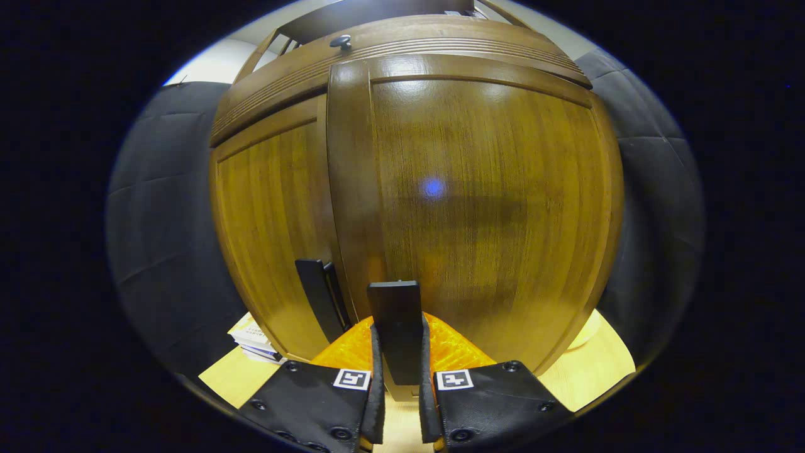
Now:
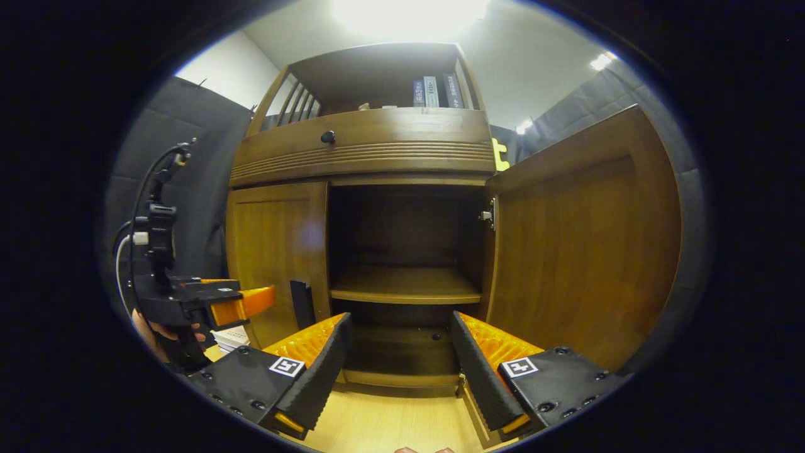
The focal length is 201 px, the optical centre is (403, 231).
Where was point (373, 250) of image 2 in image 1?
hidden
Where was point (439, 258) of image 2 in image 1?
hidden
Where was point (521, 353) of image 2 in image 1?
on the gripper
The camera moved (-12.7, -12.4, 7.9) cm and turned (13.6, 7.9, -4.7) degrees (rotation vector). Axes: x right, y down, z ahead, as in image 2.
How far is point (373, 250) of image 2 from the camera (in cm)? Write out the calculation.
In image 1: hidden, so can't triangulate
Estimated depth ≈ 64.2 cm
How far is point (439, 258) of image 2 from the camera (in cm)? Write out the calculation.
In image 1: hidden, so can't triangulate
Estimated depth ≈ 63.3 cm
